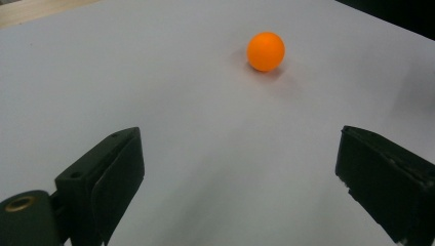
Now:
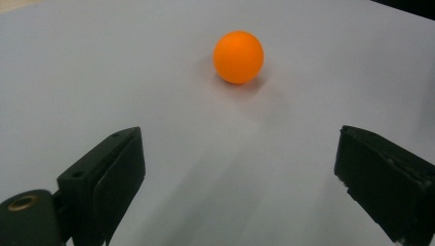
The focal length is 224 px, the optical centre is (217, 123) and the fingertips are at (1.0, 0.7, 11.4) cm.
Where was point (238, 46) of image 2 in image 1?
[266, 43]
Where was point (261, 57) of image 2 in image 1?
[282, 52]
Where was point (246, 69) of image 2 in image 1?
[271, 60]
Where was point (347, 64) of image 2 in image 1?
[346, 63]
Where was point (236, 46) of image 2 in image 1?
[265, 43]
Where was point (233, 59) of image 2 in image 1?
[263, 52]
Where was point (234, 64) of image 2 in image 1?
[263, 55]
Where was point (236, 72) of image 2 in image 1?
[264, 61]
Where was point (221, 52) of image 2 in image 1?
[253, 47]
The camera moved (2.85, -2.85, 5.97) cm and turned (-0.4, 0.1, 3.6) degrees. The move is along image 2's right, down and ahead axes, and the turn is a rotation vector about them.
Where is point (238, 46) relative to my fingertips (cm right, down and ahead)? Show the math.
Same point in image 1: (266, 43)
Lens distortion: small
Without the rotation = (266, 43) rotated by (0.4, -0.1, -3.6) degrees = (261, 38)
Shift in x = 261 - 238 = 23 px
Pixels from centre = 261 - 217 = 44 px
Depth = (focal length * move right - pixels from centre * move ahead) / shift = (224 * 2.85 - 44 * 5.97) / 23 = (638.4 - 262.68) / 23 = 375.72 / 23 = 16.3 cm
Right of the camera = (x - centre x) * depth / focal length = (238 - 217) * 16.3 / 224 = 1.5 cm
Down from the camera = (y - centre y) * depth / focal length = (46 - 123) * 16.3 / 224 = -5.6 cm
Offset = (right, down, depth) - fingertips = (1.5, -5.6, 16.3) - (1.0, 0.7, 11.4) = (0.5, -6.3, 4.9) cm
Would closing now pinch that exact spot? no
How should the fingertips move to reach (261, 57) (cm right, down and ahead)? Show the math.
Same point in image 1: (282, 52)
Lens distortion: small
Without the rotation = (282, 52) rotated by (0.4, -0.1, -3.6) degrees = (277, 46)
Shift in x = 277 - 261 = 16 px
Pixels from centre = 277 - 217 = 60 px
Depth = (focal length * move right - pixels from centre * move ahead) / shift = (224 * 2.85 - 60 * 5.97) / 16 = (638.4 - 358.2) / 16 = 280.2 / 16 = 17.5 cm
Right of the camera = (x - centre x) * depth / focal length = (261 - 217) * 17.5 / 224 = 3.4 cm
Down from the camera = (y - centre y) * depth / focal length = (57 - 123) * 17.5 / 224 = -5.2 cm
Offset = (right, down, depth) - fingertips = (3.4, -5.2, 17.5) - (1.0, 0.7, 11.4) = (2.4, -5.9, 6.1) cm
Would closing now pinch that exact spot? no
